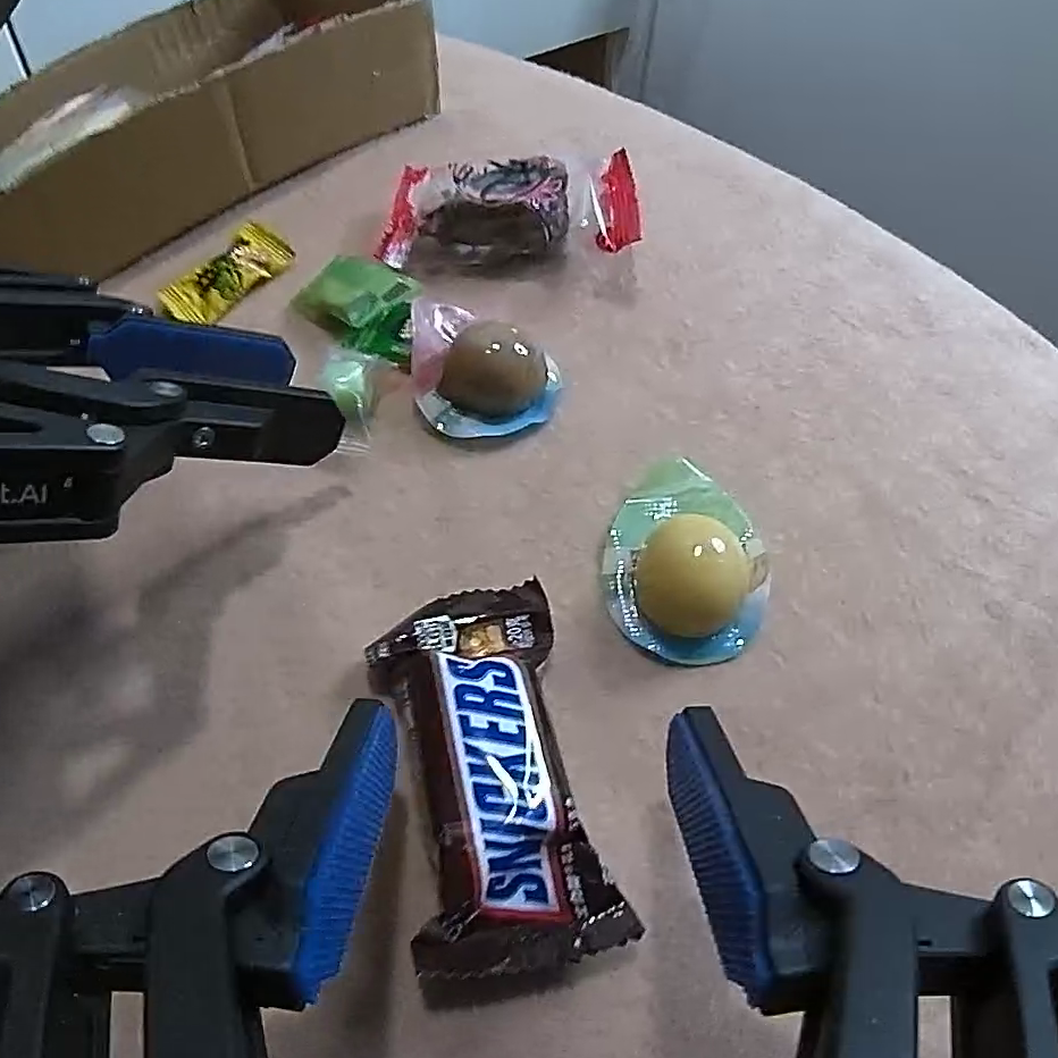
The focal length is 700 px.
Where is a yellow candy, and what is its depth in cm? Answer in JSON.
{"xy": [691, 571], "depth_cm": 15.1}
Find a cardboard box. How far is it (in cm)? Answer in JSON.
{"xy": [257, 80], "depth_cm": 20.9}
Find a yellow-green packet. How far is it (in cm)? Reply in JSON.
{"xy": [257, 253], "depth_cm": 22.1}
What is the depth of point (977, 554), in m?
0.168
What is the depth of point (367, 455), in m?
0.187
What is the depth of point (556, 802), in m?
0.125
